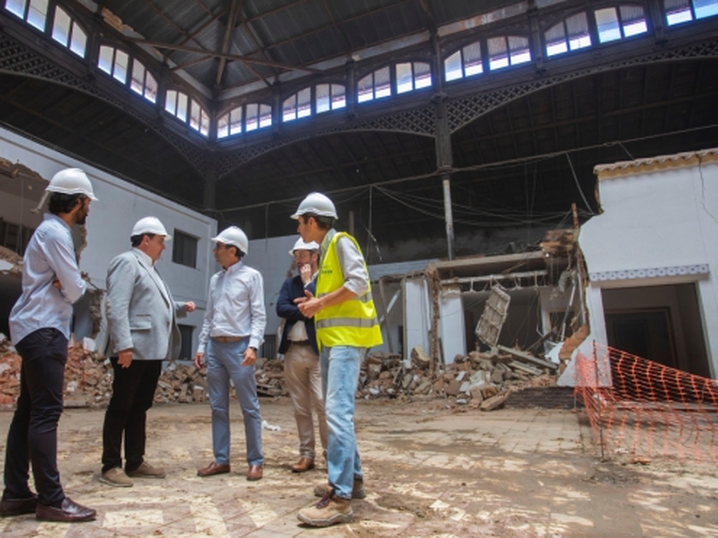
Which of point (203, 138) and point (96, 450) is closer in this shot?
point (96, 450)

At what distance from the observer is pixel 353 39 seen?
17497mm

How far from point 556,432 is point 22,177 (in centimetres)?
1439

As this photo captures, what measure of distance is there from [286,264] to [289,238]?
1072 mm

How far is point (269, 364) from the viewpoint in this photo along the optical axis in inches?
620

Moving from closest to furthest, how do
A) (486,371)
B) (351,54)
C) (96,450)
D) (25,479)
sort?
(25,479) < (96,450) < (486,371) < (351,54)

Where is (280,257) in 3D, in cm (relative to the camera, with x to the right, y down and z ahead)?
(-326, -48, 1895)

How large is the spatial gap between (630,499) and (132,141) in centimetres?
1946

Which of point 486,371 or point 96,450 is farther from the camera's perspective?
point 486,371

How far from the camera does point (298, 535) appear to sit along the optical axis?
1.96 meters

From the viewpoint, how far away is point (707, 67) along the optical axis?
14834 mm

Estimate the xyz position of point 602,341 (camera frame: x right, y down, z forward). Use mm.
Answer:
(5049, 1513, 10120)

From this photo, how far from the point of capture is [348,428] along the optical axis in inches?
91.8

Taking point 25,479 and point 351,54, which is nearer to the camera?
point 25,479

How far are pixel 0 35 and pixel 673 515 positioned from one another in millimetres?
16809

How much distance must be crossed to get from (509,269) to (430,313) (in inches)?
108

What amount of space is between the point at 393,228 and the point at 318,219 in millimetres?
21648

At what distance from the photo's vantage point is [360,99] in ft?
58.3

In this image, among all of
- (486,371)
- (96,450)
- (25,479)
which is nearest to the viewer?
(25,479)

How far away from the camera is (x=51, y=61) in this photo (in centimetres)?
1344

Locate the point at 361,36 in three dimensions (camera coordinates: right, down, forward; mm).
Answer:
(65, -8647, 17396)

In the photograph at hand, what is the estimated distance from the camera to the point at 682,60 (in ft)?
45.4

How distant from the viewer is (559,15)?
15.5 m
